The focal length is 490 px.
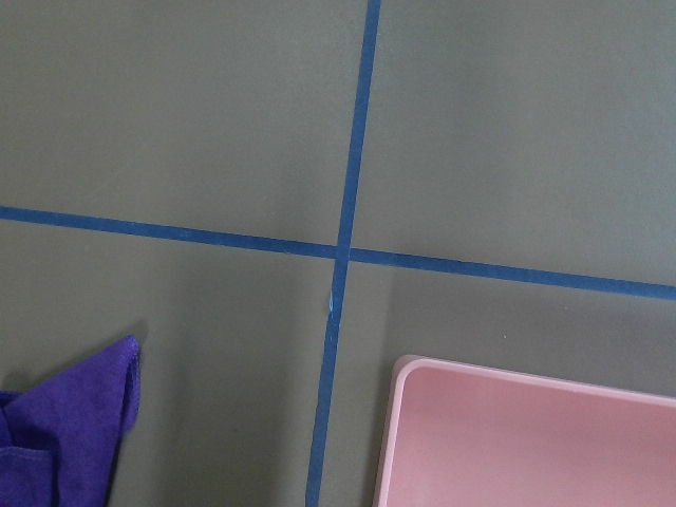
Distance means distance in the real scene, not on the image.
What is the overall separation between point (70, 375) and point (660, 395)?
0.423m

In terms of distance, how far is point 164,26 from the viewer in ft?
1.256

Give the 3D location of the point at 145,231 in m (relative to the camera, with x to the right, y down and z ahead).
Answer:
(-0.147, -0.015, 0.371)

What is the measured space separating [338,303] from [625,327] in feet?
0.696

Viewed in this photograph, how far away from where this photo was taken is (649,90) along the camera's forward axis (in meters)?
0.372

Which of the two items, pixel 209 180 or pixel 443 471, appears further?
pixel 209 180

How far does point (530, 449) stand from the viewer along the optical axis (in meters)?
0.348

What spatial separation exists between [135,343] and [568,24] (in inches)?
15.95

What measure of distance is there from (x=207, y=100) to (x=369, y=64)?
12.8 centimetres

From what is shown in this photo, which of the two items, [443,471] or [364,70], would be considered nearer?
[443,471]

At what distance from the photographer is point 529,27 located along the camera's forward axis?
378 mm

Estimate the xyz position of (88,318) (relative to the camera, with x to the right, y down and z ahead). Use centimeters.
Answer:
(-19.0, 5.0, 36.9)

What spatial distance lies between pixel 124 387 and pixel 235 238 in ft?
0.428

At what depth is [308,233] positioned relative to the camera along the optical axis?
1.209ft

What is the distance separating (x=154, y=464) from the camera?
36.0cm

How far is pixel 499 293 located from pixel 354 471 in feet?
0.551

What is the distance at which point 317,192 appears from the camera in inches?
14.59

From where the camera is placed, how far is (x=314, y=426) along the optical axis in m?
0.357

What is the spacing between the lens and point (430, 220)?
36.8 cm

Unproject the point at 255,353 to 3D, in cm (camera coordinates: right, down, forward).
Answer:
(-6.3, 7.5, 36.2)
